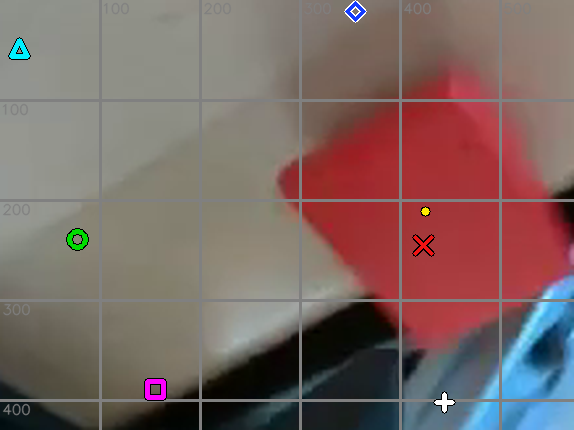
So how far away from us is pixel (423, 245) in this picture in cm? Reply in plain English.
Approximately 13.9 cm.
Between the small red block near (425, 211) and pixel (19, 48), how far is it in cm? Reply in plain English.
Estimated: 6.5 cm.
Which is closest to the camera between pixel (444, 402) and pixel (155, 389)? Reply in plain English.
Pixel (444, 402).
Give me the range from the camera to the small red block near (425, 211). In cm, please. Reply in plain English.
13.4 cm, roughly.
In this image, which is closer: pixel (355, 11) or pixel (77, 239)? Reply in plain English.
It looks like pixel (355, 11) is nearer.
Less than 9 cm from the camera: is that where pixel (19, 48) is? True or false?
false
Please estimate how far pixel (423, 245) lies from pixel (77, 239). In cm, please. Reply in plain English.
I get 6.3 cm.
